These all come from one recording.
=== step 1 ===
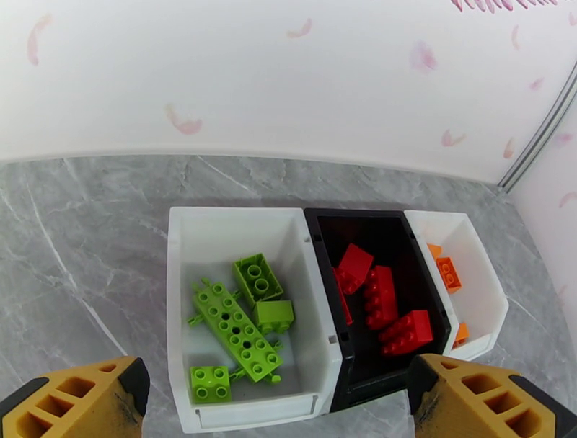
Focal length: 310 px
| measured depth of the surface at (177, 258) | 22.2 centimeters. |
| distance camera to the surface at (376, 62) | 36.0 centimeters. |
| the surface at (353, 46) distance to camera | 33.8 centimeters. |
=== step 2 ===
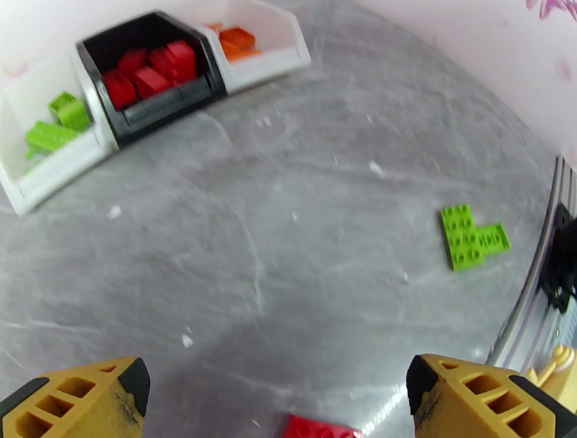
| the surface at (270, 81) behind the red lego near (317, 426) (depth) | 16.9 centimeters. |
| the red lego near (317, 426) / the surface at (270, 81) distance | 36.1 centimeters. |
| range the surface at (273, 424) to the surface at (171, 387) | 7.5 centimeters. |
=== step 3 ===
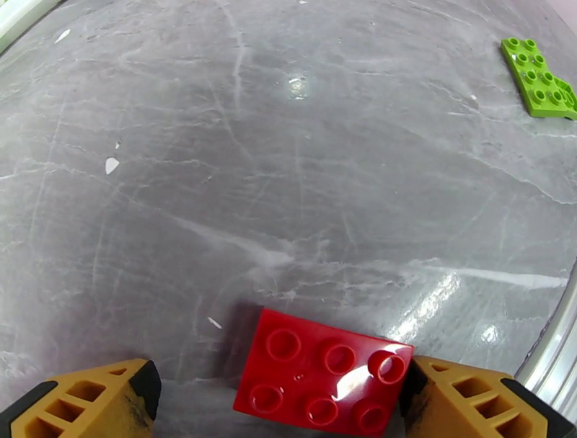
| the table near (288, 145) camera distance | 11.2 centimeters. |
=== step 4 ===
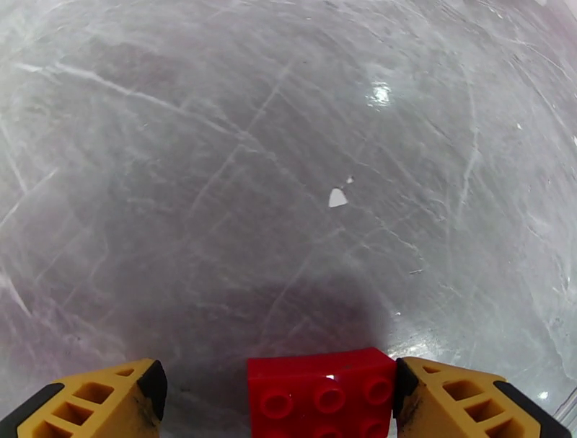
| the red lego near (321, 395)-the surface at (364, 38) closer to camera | The red lego near (321, 395). |
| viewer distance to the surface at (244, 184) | 10.4 centimeters. |
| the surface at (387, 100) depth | 11.3 centimeters. |
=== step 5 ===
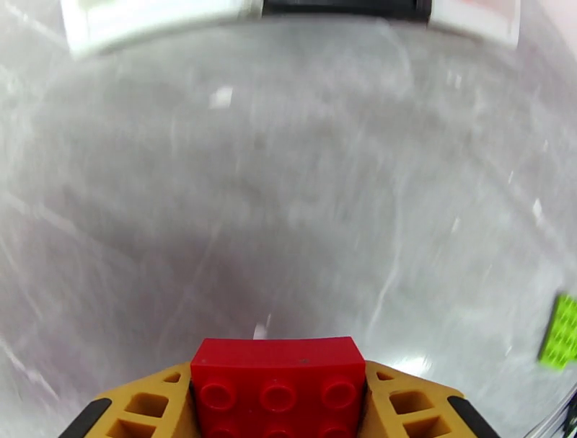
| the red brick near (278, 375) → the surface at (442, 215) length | 14.1 centimeters. |
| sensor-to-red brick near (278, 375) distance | 6.7 centimeters. |
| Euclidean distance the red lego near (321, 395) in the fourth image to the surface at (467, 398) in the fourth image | 4.5 centimeters. |
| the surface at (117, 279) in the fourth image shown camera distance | 9.6 centimeters. |
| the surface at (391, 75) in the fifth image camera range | 17.1 centimeters. |
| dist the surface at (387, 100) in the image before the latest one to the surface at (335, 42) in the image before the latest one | 3.5 centimeters. |
